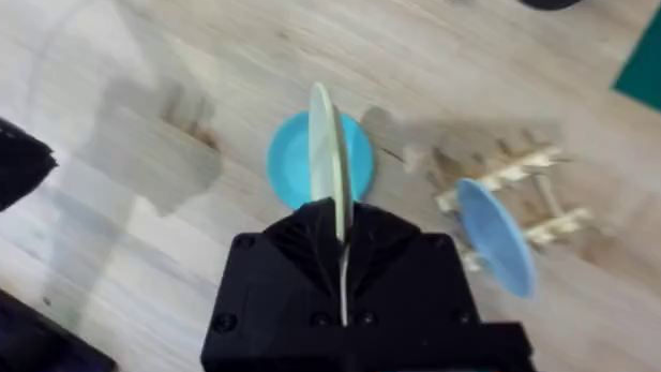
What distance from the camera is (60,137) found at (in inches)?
18.48

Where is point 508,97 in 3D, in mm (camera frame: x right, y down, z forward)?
(179, -90, 390)

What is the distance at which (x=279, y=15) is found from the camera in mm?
419

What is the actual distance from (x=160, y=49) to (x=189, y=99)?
6.5 centimetres

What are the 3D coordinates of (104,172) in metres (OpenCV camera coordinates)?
(-0.265, -0.016, 0.464)

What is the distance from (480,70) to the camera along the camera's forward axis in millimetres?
392

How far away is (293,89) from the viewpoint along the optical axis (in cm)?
42.3

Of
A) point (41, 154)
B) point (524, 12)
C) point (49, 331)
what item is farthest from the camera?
point (49, 331)

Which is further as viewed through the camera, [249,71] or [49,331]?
[49,331]

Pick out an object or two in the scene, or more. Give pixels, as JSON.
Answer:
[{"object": "yellow plate", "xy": [329, 144]}]

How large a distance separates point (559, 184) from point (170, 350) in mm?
470

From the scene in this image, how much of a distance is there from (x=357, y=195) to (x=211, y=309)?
0.217m

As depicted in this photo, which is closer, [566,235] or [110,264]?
[566,235]

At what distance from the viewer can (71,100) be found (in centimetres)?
46.4

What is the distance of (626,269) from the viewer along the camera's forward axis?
38.9 cm

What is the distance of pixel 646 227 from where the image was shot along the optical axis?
383 millimetres

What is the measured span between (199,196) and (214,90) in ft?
0.395

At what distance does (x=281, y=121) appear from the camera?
428 millimetres
